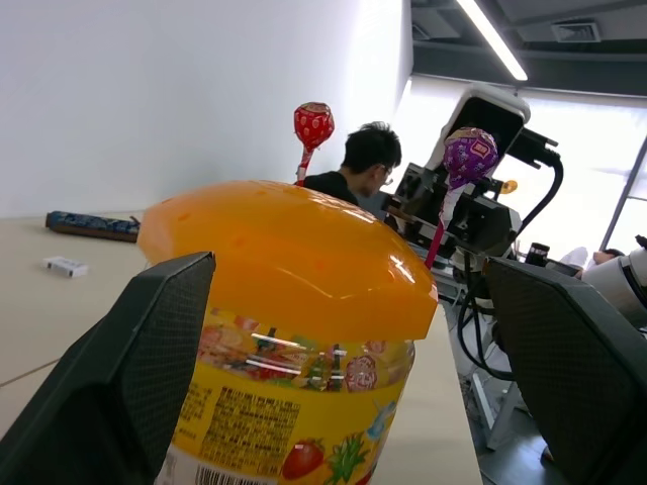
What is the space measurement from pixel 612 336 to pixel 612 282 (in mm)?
377

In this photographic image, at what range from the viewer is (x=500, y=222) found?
0.798 feet

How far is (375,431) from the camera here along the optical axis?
16.6 centimetres

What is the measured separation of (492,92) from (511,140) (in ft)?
0.109

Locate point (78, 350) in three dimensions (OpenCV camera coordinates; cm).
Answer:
(-3.8, 1.6, 6.1)

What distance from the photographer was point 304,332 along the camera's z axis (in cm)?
14.1

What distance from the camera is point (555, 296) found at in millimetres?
73

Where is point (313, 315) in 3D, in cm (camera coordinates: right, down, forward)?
(-0.3, 2.4, 13.8)

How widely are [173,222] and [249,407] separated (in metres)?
0.074

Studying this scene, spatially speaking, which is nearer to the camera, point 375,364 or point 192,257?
point 192,257

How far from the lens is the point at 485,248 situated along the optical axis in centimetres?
24.6

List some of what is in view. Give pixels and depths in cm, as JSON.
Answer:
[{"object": "domed orange lid", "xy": [284, 244], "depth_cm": 14.4}]

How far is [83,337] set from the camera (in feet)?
0.206

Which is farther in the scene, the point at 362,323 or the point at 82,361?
the point at 362,323

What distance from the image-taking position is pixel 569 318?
0.069 metres

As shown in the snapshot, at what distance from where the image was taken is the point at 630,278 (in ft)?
1.162

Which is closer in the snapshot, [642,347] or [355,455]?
[642,347]

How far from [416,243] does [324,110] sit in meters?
0.107
